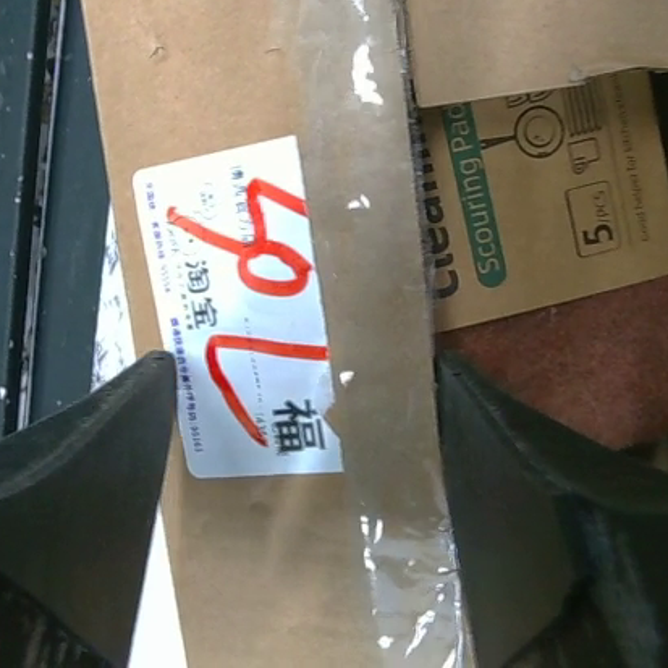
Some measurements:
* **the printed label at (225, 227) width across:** 3.9 centimetres.
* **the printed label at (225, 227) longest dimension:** 7.5 centimetres.
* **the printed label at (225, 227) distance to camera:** 14.3 centimetres.
